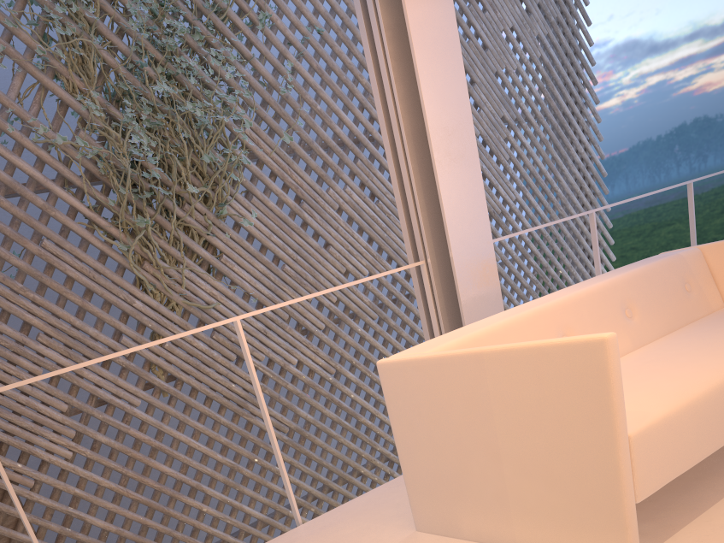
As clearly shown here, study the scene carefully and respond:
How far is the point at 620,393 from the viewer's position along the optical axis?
0.99m

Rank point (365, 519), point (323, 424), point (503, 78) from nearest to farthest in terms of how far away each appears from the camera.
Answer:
1. point (365, 519)
2. point (323, 424)
3. point (503, 78)

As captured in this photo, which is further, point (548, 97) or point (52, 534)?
point (548, 97)

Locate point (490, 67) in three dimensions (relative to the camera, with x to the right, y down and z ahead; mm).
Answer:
(730, -1060, 4872)

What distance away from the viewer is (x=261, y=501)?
10.4 feet

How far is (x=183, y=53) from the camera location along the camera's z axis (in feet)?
11.1

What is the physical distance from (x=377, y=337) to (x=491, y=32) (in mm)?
1939

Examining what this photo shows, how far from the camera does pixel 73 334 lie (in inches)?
109

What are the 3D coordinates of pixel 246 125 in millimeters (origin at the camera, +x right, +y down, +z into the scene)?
(-473, -544, 3358)

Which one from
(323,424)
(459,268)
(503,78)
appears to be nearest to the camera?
(459,268)

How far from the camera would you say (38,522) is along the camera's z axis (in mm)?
2487

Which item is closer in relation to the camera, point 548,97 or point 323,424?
point 323,424

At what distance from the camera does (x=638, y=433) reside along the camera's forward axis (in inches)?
40.1

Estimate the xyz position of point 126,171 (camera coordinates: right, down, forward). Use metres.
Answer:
(-0.90, -0.35, 3.06)

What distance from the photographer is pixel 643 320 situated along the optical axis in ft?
5.41

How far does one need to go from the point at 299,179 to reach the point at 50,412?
5.34 ft

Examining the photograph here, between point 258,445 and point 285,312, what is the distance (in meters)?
0.64

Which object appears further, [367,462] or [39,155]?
[367,462]

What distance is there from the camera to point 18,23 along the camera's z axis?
2906mm

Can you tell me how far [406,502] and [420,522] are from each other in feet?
0.72

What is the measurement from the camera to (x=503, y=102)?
194 inches

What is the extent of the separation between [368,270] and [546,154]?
1.82 meters

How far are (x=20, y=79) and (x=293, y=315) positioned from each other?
4.36 feet
